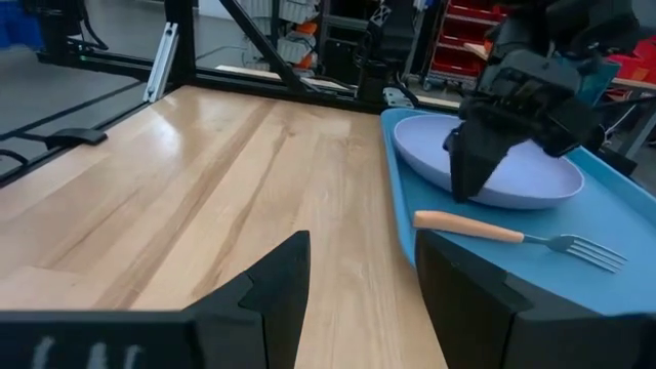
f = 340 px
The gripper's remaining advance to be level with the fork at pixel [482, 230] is 8 inches.
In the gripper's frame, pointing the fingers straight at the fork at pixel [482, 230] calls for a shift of 5 inches to the right and 4 inches down.
